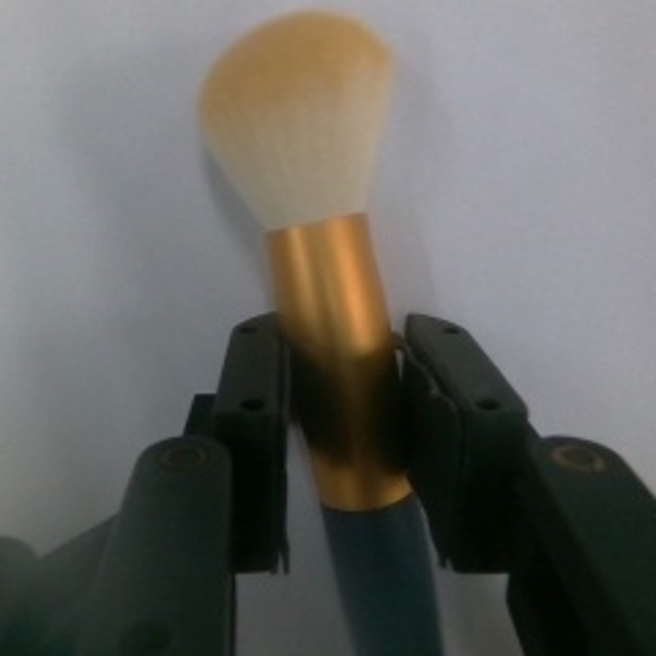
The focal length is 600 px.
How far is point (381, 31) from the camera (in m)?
0.102
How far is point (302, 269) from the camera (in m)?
0.084
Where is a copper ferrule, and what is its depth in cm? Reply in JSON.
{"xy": [329, 293], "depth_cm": 8.3}
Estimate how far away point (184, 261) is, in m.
0.107
